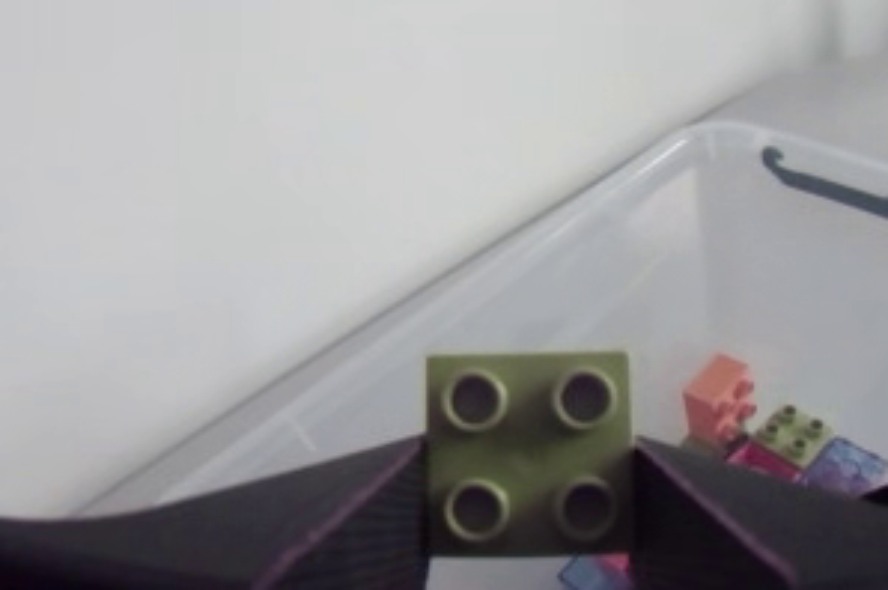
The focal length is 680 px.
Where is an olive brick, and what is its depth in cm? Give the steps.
Location: (528, 442)
Endpoints: (528, 353), (528, 555)
Size in pixels = 555 - 353 = 202 px
True size ~ 3.1 cm
Distance = focal length * true size / size in pixels = 680 * 3.1 / 202 = 10.4 cm
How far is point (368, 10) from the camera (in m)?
0.431
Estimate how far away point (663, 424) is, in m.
0.316
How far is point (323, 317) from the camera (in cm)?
50.3
